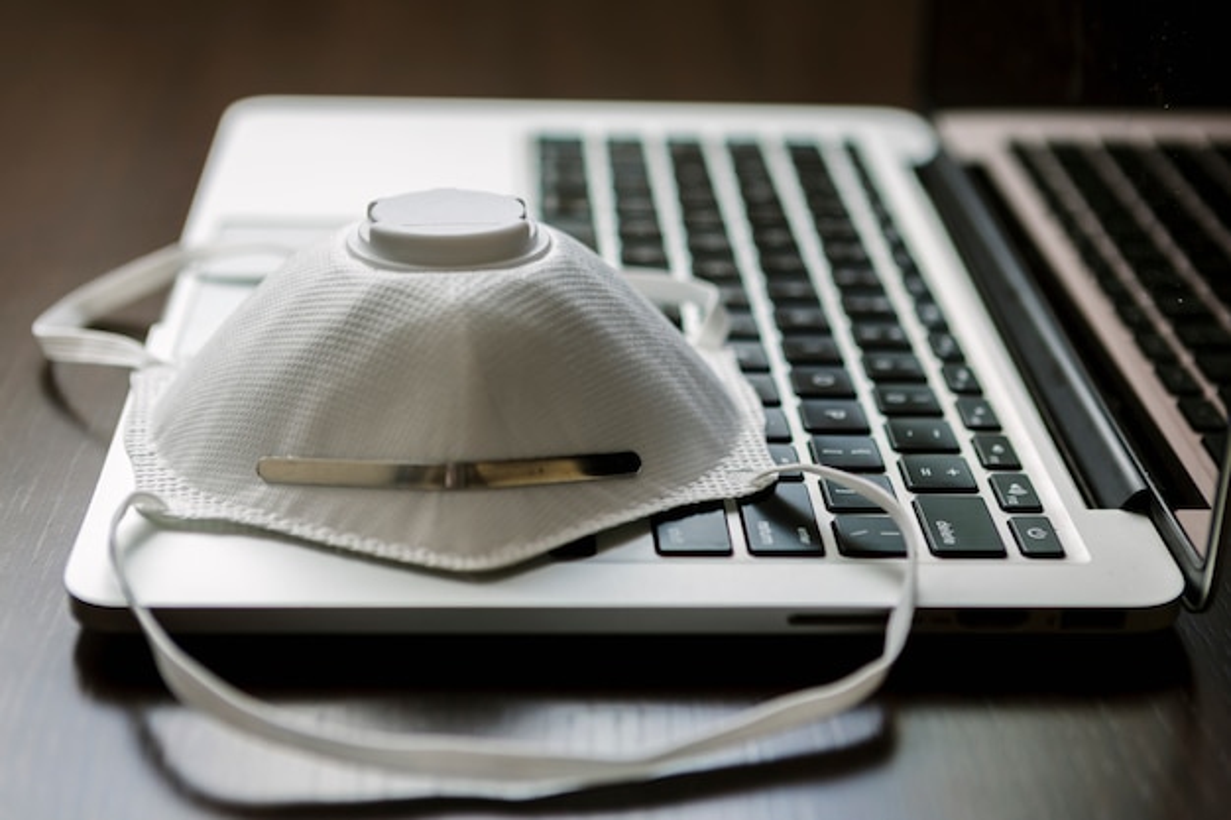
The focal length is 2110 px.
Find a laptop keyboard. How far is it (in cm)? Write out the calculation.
Location: (809, 347)
Edge pixels: (632, 138), (990, 555)
Apparent size = √((990 - 632)² + (555 - 138)²) = 550 px
Physical size ≈ 13.7 cm
Distance = focal length × physical size / apparent size = 2110 × 13.7 / 550 = 52.6 cm
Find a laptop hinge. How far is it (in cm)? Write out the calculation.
Location: (1037, 347)
Edge pixels: (935, 158), (1131, 508)
Apparent size = √((1131 - 935)² + (508 - 158)²) = 401 px
Physical size ≈ 10.0 cm
Distance = focal length × physical size / apparent size = 2110 × 10.0 / 401 = 52.6 cm
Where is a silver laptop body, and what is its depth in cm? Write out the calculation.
Location: (828, 390)
Edge pixels: (168, 311), (1214, 461)
Apparent size = √((1214 - 168)² + (461 - 311)²) = 1057 px
Physical size ≈ 25.7 cm
Distance = focal length × physical size / apparent size = 2110 × 25.7 / 1057 = 51.3 cm
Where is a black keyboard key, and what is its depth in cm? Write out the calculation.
Location: (958, 527)
Edge pixels: (915, 502), (1003, 551)
Apparent size = √((1003 - 915)² + (551 - 502)²) = 101 px
Physical size ≈ 2.1 cm
Distance = focal length × physical size / apparent size = 2110 × 2.1 / 101 = 43.9 cm
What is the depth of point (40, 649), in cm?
42.3
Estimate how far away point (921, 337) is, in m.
0.537
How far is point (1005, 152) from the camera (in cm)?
66.8
